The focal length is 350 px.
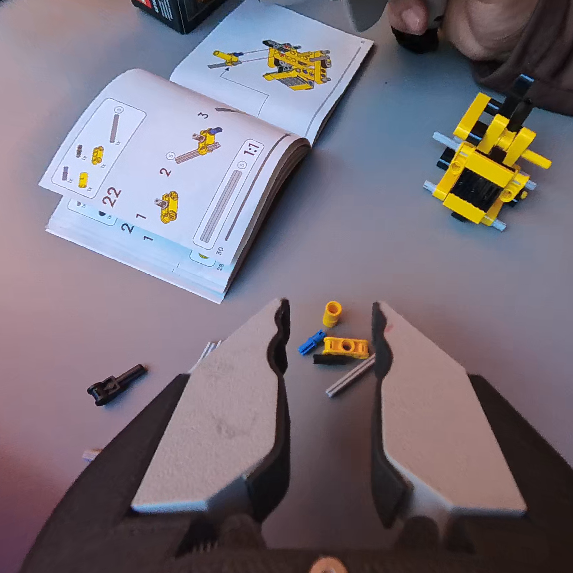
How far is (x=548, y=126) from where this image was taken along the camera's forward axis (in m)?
0.26

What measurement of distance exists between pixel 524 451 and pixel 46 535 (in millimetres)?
89

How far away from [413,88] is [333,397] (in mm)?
234

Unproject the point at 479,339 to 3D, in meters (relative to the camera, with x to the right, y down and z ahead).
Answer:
(0.106, 0.029, 0.177)

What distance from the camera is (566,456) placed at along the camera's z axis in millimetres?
148

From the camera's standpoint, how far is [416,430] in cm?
7.0

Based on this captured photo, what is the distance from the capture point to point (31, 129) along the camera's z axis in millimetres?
241

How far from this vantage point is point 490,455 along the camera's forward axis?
0.06 m

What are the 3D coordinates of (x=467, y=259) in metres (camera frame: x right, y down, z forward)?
(0.109, -0.016, 0.202)

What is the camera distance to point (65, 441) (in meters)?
0.16

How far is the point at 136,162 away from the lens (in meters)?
0.20

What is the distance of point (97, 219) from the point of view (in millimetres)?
205

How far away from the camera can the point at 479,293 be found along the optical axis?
0.19m

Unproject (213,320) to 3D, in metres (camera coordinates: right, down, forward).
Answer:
(-0.036, 0.019, 0.184)

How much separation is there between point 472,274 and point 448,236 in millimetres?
28
